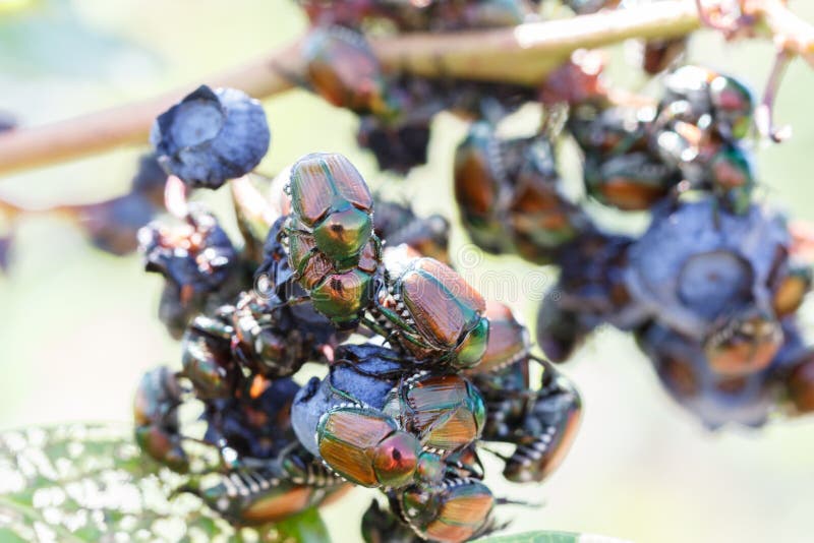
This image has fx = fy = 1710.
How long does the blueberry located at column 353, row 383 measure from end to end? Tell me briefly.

Estimated 0.012 metres.

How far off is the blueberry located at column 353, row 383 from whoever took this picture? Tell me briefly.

About 0.163 metres.

